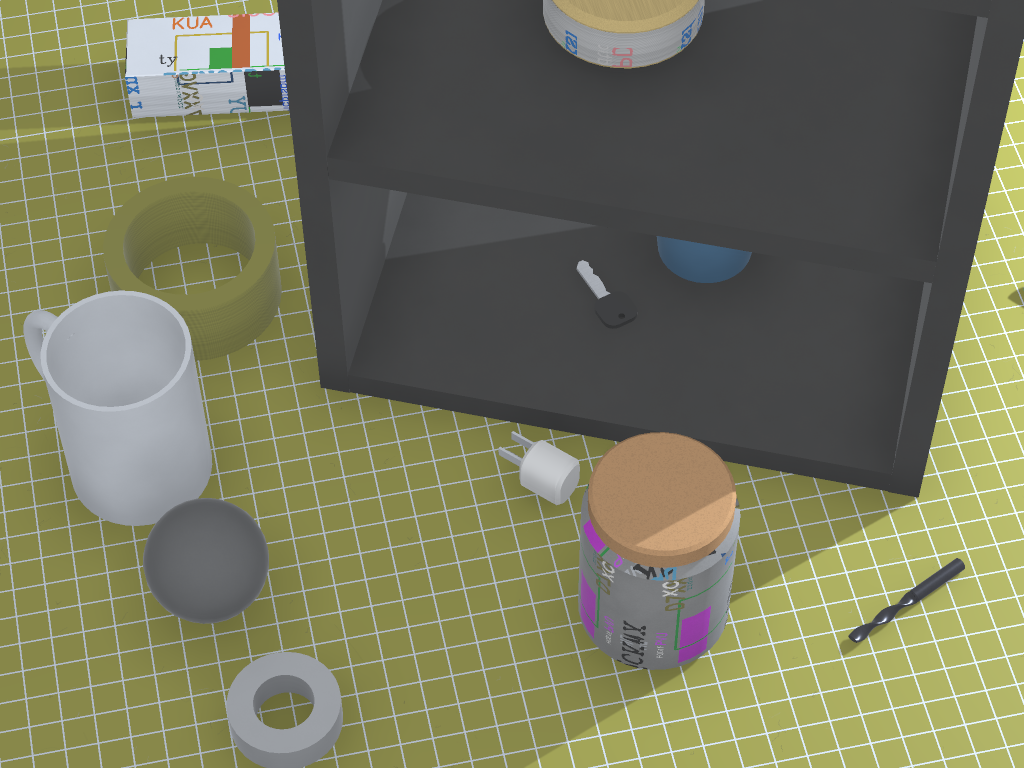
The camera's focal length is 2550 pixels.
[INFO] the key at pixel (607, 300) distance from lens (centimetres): 147
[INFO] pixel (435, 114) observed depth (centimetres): 131
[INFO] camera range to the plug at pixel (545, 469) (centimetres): 140
